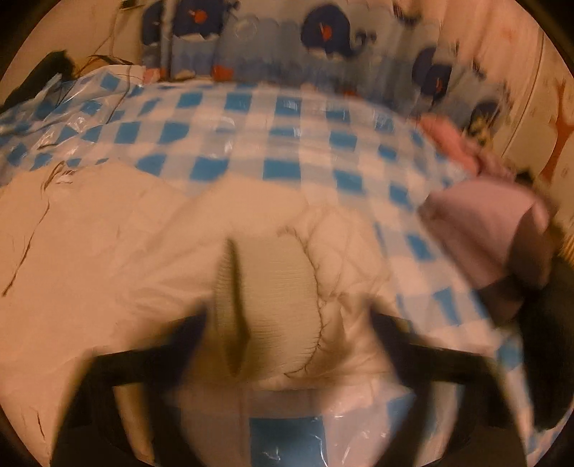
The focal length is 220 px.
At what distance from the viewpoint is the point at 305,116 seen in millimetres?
409

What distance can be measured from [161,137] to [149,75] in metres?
0.44

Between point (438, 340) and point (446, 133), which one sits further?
point (446, 133)

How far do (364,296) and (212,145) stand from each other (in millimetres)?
332

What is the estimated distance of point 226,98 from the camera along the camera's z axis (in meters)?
0.40

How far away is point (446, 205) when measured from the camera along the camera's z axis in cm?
31.3

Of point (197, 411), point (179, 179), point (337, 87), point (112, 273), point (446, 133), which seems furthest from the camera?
point (337, 87)

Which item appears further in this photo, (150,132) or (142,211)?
(150,132)

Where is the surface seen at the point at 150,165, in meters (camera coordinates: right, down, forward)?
(-0.218, -0.118, 0.288)

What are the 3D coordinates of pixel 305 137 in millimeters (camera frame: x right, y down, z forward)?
(32, -184, 369)

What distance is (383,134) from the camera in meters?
0.42

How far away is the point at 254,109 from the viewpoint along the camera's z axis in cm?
40.2

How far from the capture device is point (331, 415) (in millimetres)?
123

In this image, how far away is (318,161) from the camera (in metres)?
0.34

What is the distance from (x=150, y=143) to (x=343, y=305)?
1.336 feet

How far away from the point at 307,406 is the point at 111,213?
272 mm

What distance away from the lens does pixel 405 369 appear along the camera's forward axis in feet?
0.21

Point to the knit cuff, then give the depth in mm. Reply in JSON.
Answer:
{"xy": [273, 287], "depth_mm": 110}
